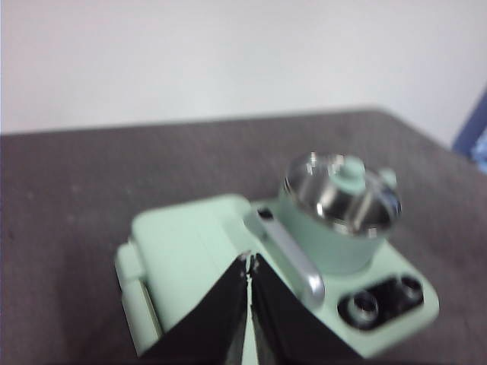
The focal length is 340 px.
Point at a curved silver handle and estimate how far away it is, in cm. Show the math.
Location: (305, 277)
Endpoints: (254, 210), (322, 302)
Apparent size = sqrt((322 - 254)^2 + (302 - 210)^2) = 114 px
Actual size ≈ 12.8 cm
Distance from the camera = focal length * actual size / apparent size = 340 * 12.8 / 114 = 38.2 cm
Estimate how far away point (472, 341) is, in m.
0.481
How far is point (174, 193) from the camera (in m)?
0.604
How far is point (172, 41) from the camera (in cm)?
69.9
